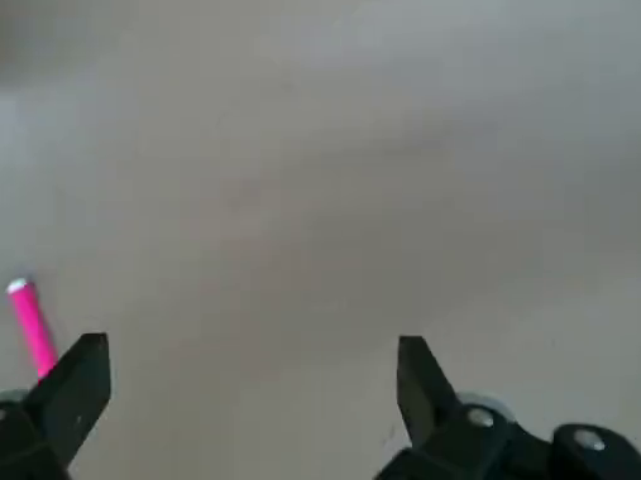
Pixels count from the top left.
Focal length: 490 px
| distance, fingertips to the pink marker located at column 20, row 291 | 14.1 in. |
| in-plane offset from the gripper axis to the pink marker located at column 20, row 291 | Left: 9.0 in; down: 3.1 in. |
